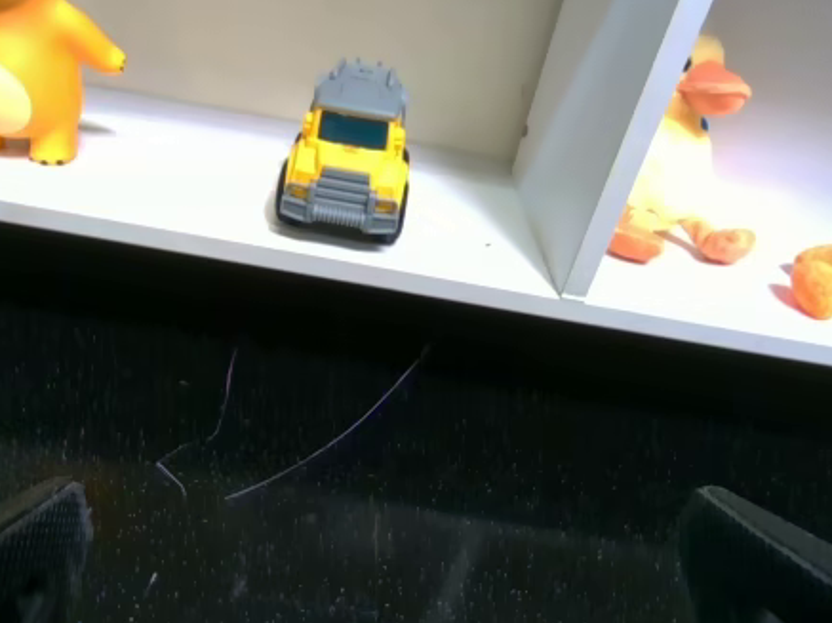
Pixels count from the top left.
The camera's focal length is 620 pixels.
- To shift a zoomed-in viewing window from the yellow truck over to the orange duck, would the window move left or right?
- Left.
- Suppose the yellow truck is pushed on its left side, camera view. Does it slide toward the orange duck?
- No.
